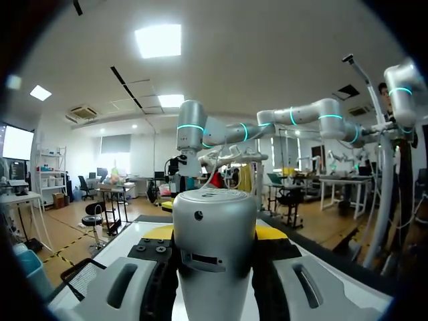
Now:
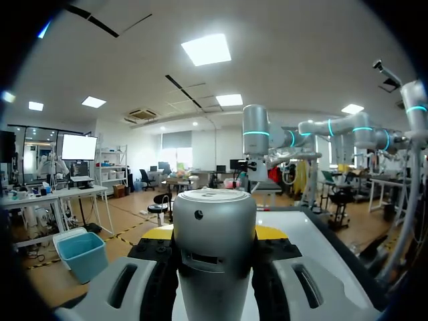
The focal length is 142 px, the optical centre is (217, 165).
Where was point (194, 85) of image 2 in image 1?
[137, 82]
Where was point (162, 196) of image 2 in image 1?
[94, 206]
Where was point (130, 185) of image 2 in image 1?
[69, 194]
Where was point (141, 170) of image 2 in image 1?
[80, 177]
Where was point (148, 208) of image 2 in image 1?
[83, 221]
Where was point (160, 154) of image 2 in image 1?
[99, 159]
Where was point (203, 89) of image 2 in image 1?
[146, 87]
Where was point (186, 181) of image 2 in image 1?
[120, 188]
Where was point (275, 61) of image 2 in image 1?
[227, 60]
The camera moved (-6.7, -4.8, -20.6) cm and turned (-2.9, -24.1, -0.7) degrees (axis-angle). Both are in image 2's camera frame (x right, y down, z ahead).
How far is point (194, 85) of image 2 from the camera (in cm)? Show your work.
In image 1: (137, 82)
Lens distortion: too large to triangulate
Estimated depth ≈ 255.1 cm
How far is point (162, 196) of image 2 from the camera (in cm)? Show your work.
In image 1: (94, 206)
Lens distortion: too large to triangulate
Estimated depth ≈ 173.1 cm
